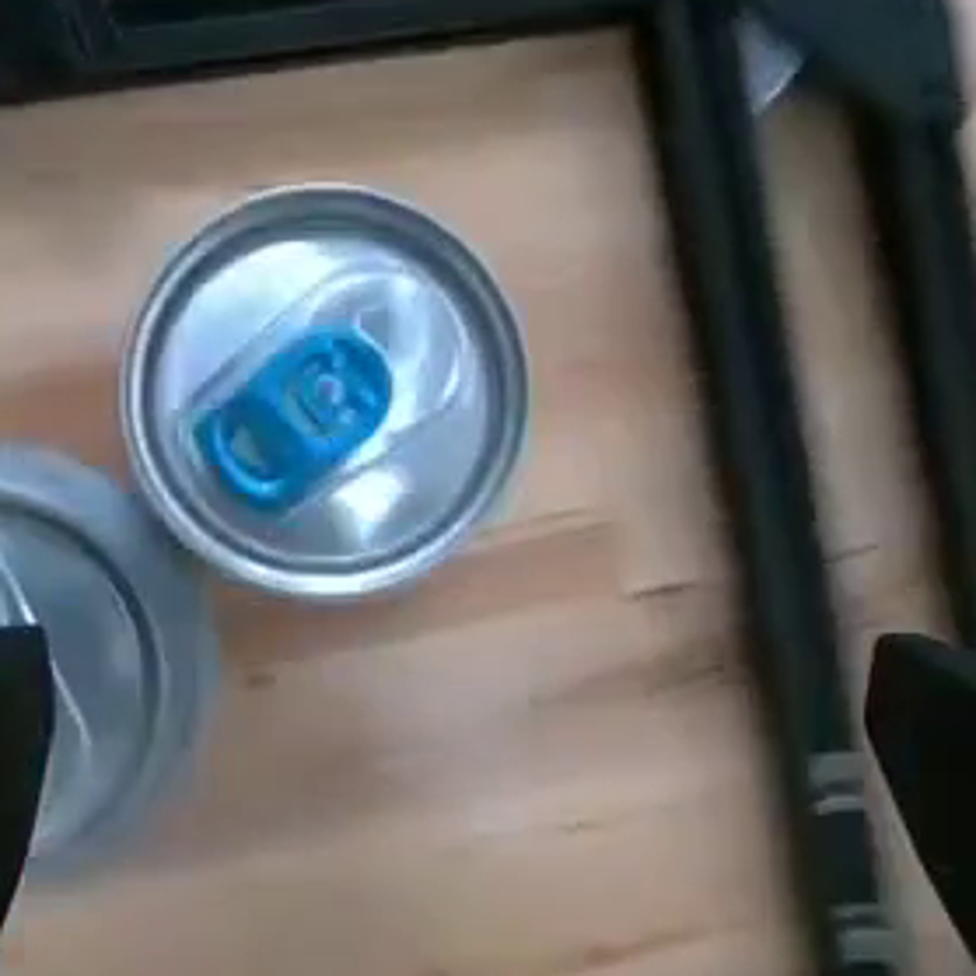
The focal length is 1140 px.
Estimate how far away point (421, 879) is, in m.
0.279
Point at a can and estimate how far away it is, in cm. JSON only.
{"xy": [327, 376], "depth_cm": 14.4}
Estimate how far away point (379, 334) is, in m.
0.147
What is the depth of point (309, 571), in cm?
14.4
